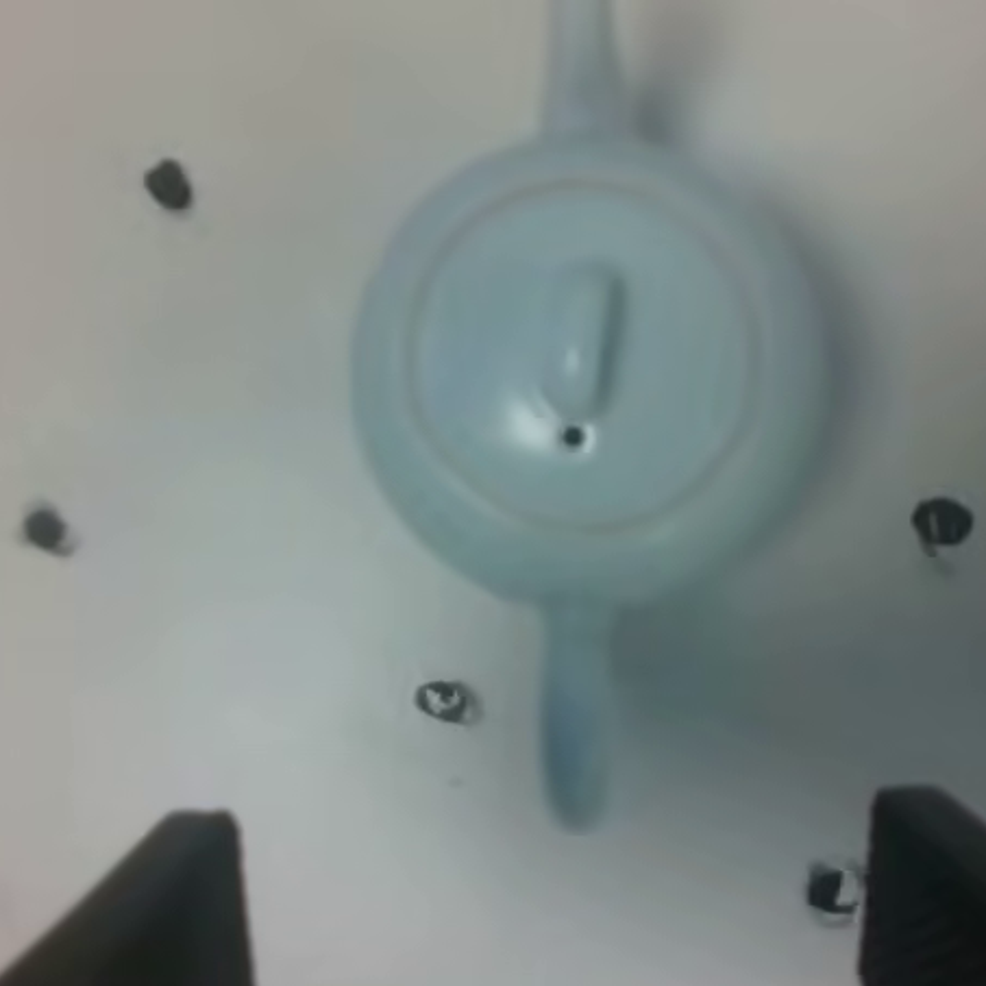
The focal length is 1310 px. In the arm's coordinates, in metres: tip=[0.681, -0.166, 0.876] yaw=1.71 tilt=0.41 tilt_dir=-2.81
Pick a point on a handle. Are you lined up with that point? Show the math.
Handle: at (575, 701)
Spot straight below the gripper: (569, 700)
Gap right in the picture ≈ 0.002 m
Gap up in the picture ≈ 0.000 m
Picture right, in the arm's axes = (cos(yaw), sin(yaw)) = (cos(1.71), sin(1.71)) = (-0.139, 0.990)
Picture up, in the arm's axes = (-sin(yaw), cos(yaw)) = (-0.990, -0.139)
Move = gap right × picture right + gap up × picture up = 0.002 × (-0.139, 0.990) + 0.000 × (-0.990, -0.139) = (0.000, 0.002) m
Target = tip + move = (0.681, -0.166) + (0.000, 0.002) = (0.681, -0.164) m
Length of the move = √(0.000² + 0.002²) = 0.002 m
Lined up (within 0.02 m)? 0.002 < 0.02, so yes
